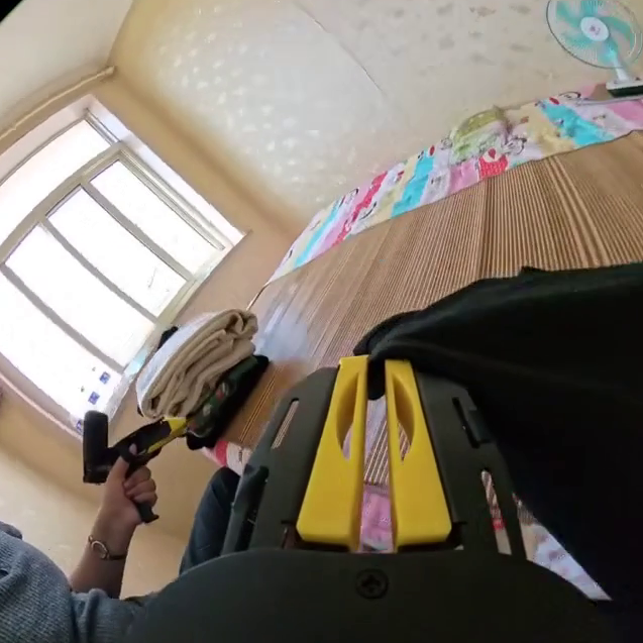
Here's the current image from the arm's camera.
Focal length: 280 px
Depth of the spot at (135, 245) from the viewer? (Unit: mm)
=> Close to 2243 mm.
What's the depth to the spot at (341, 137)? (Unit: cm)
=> About 186.9 cm.
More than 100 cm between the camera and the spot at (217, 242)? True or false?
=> True
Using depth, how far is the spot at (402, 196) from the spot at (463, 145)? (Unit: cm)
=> They're about 43.0 cm apart.
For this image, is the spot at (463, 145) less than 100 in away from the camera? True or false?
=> True
